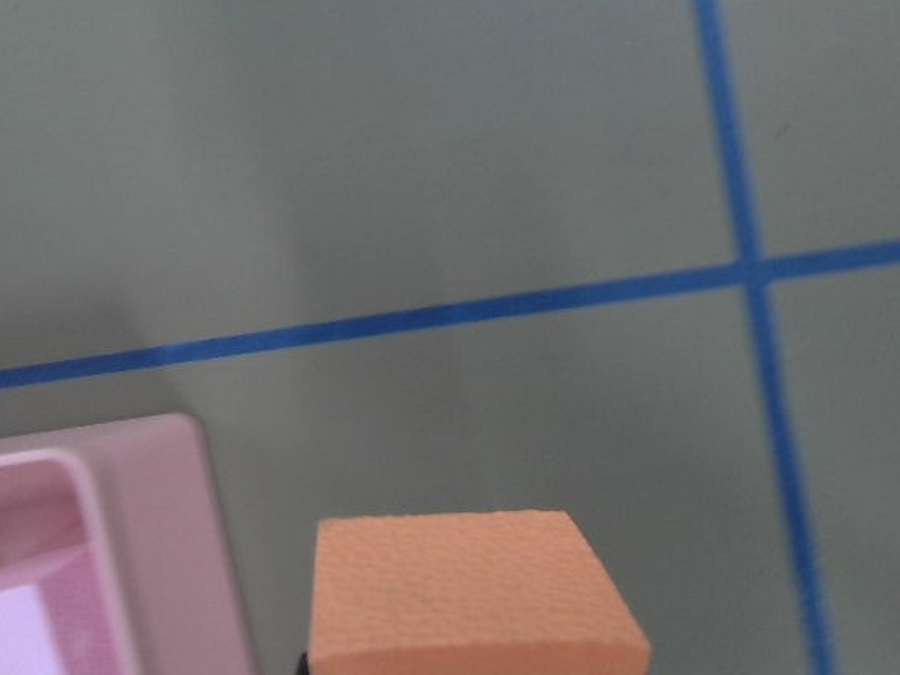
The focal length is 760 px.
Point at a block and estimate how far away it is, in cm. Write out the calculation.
Position in the image: (444, 593)
Opposite edges: (314, 592), (618, 592)
Size in pixels = 618 - 314 = 304 px
Real size ≈ 4.8 cm
Distance = focal length × real size / size in pixels = 760 × 4.8 / 304 = 12.0 cm
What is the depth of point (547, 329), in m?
0.338
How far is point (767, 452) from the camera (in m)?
0.321
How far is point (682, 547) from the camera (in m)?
0.331
